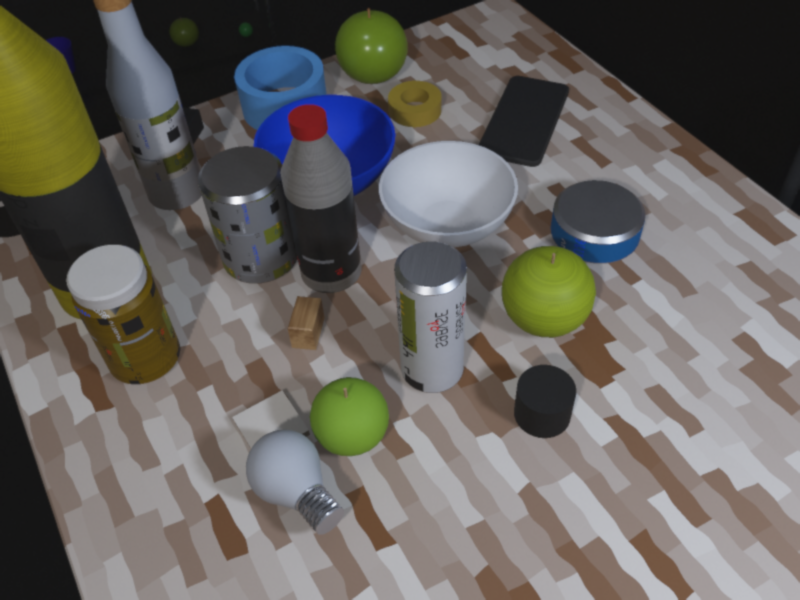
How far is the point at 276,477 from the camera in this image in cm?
58.6

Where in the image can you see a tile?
(269,419)

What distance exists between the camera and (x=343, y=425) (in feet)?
1.999

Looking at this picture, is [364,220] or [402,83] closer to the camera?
[364,220]

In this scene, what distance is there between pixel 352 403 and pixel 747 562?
30.4 centimetres

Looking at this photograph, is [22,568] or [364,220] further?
[22,568]

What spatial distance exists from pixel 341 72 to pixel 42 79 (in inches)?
17.96

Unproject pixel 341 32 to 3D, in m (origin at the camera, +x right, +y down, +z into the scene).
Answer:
(-0.066, -0.301, 0.922)

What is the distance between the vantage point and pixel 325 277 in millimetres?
742

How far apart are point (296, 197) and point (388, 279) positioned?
13.7 centimetres

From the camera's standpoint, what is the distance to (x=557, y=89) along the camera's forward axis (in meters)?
0.929

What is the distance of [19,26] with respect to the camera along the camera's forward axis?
22.55 inches

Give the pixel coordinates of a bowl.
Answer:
(448, 192)

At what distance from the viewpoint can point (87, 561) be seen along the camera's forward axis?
602 mm

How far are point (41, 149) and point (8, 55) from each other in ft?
0.230

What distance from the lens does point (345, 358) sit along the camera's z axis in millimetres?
710

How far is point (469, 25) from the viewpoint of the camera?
1.035 meters

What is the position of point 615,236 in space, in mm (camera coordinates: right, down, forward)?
(195, -58, 742)
